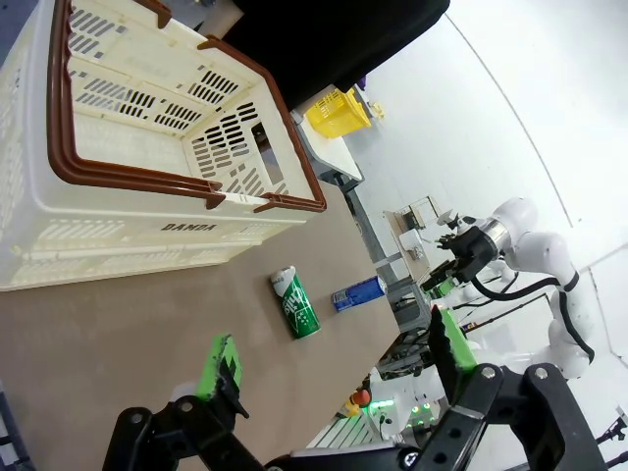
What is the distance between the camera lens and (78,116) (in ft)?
1.301

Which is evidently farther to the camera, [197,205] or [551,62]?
[551,62]

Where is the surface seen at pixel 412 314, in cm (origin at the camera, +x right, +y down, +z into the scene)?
(83.1, 61.8, 290.2)

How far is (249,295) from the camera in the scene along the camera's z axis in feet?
1.955

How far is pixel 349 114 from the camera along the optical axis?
158.5cm

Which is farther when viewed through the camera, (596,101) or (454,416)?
(596,101)

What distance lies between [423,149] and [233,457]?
477.8 centimetres

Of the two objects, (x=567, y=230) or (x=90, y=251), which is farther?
(x=567, y=230)

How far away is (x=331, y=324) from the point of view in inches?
31.92

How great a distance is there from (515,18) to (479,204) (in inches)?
107.33

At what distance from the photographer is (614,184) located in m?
3.348

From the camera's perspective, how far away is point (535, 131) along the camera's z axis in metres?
3.782

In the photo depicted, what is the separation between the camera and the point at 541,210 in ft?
12.672

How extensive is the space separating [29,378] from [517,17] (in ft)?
18.244

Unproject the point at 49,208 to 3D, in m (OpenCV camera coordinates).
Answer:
(-0.160, -0.020, 0.172)

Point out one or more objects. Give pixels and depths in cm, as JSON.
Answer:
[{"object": "basket", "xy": [97, 236], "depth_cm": 25.4}]

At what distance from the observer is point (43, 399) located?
0.780ft

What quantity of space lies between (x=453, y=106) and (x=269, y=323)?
448.5 cm
